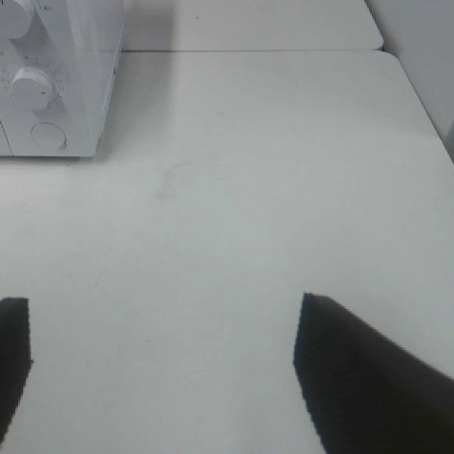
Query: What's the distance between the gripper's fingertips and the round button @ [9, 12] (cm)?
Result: 35.4 cm.
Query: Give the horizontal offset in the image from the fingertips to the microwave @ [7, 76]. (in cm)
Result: 14.1 cm to the left.
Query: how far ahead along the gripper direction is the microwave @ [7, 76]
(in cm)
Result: 37.1 cm.
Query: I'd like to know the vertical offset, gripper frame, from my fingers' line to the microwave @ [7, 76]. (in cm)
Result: 2.5 cm up.
